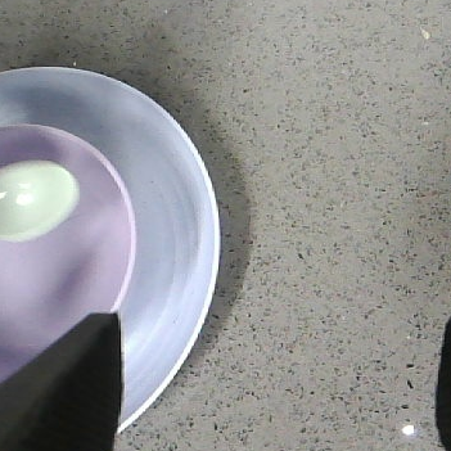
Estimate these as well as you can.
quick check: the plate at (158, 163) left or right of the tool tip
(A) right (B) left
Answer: B
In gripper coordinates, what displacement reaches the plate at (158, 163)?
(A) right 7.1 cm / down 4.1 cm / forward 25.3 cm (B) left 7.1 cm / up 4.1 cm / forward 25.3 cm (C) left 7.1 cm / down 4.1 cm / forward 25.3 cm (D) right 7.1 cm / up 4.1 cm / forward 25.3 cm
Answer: C
